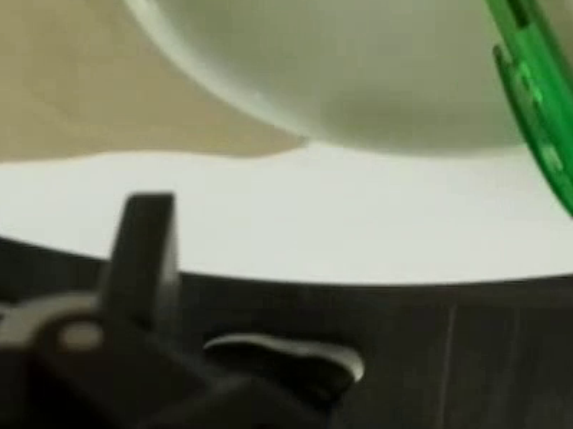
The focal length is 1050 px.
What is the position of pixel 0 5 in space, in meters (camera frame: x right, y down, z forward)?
(-0.079, -0.058, 0.286)

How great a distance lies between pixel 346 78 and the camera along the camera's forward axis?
0.784ft

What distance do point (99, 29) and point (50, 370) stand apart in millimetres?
196

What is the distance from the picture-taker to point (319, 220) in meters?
0.366

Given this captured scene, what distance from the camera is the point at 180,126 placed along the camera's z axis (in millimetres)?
325

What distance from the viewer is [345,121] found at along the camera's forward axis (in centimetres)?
23.6

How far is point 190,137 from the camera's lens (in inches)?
13.02

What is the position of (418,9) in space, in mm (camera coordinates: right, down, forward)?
(31, -49, 246)

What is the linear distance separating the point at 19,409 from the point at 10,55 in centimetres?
20.9

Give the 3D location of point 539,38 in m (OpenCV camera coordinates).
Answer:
(0.050, -0.035, 0.210)

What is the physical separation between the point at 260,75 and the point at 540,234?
169 mm

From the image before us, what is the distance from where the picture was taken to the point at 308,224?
369mm

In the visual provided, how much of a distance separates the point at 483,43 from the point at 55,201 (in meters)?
0.181

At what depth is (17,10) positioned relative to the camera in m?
0.288

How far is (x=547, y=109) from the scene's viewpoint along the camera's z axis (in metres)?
0.215

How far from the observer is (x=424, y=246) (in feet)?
1.231
